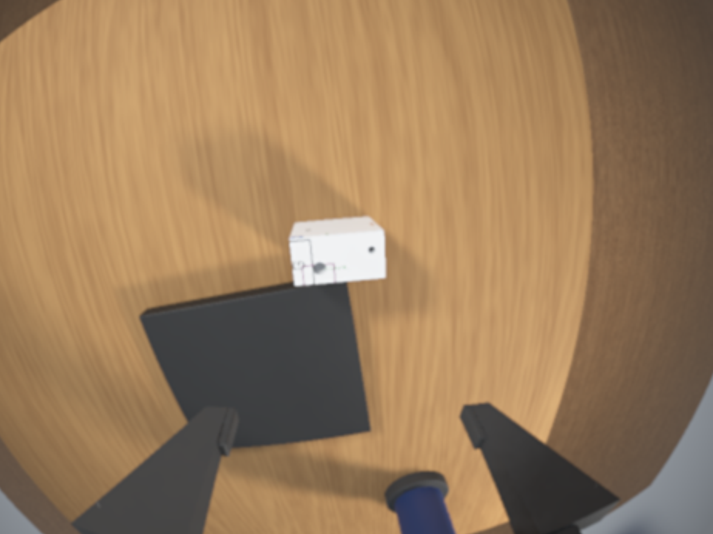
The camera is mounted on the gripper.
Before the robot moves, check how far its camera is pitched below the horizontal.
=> 72 degrees
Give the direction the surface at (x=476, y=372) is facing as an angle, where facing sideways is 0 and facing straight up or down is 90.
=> 90 degrees
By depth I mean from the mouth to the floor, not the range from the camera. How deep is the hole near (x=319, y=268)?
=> 0.9 cm
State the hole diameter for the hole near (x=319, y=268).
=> 0.9 cm
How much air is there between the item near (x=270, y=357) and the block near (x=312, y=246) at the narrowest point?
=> 1.3 cm
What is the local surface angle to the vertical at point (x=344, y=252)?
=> 90 degrees
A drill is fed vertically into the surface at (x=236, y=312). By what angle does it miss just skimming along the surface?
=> 90 degrees
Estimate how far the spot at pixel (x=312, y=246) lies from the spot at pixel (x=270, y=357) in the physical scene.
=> 12.2 cm
